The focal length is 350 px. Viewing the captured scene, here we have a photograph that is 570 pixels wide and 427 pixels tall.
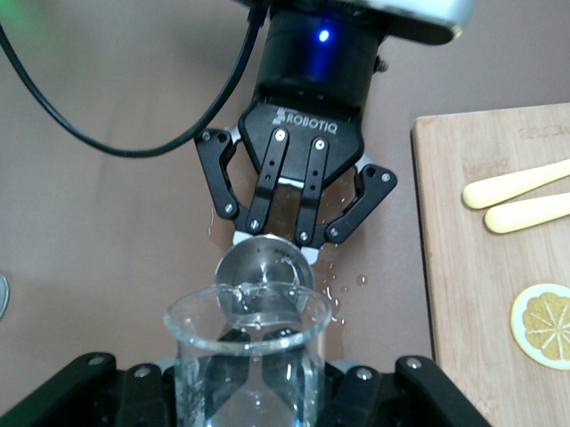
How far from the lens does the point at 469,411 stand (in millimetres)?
83

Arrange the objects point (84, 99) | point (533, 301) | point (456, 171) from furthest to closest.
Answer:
point (84, 99) → point (456, 171) → point (533, 301)

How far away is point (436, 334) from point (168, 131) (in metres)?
0.336

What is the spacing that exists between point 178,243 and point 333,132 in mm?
216

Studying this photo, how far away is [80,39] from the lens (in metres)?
0.457

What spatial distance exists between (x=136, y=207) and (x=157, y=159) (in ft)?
0.189

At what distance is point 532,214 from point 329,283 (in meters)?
0.170

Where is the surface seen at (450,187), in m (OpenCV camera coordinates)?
(0.139, -0.024, 0.292)

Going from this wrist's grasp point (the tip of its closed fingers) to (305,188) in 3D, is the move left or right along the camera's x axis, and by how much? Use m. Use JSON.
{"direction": "right", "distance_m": 0.021}

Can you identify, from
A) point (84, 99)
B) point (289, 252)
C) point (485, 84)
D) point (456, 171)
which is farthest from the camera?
point (84, 99)

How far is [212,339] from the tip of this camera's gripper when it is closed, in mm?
35

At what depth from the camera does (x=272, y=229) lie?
0.259 meters

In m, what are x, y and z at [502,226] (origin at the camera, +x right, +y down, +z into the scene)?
(0.170, 0.009, 0.270)

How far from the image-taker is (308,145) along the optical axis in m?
0.198

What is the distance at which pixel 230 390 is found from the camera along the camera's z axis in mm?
107

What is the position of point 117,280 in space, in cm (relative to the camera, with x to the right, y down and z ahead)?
(-17.4, 6.7, 35.1)

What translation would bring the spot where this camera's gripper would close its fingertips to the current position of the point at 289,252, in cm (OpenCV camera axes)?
(1.2, -4.0, 1.9)

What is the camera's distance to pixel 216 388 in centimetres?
10.7

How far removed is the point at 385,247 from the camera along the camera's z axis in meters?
0.308

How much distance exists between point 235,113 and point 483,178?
25.2 cm

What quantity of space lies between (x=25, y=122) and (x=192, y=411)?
0.496 m

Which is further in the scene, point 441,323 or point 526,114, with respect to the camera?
point 526,114

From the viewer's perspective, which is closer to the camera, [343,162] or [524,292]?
[343,162]

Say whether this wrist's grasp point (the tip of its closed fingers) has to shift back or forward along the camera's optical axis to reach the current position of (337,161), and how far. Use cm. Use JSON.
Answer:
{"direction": "forward", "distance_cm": 3.5}

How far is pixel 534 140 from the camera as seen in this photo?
0.948 feet

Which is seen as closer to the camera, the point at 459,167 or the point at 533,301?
the point at 533,301

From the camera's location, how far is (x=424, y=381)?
0.096 m
